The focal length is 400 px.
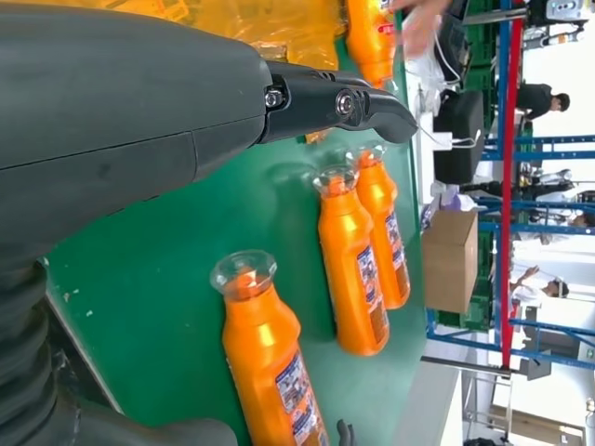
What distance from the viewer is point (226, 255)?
0.398 metres

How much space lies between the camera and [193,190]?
36.2 cm

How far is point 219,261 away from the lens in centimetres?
39.0

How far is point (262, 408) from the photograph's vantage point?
0.391m

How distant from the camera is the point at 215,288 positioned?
1.254 feet

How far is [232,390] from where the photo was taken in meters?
0.408

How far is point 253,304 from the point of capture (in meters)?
0.374

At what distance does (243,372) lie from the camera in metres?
0.382

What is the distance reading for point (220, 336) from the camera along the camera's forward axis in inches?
15.41
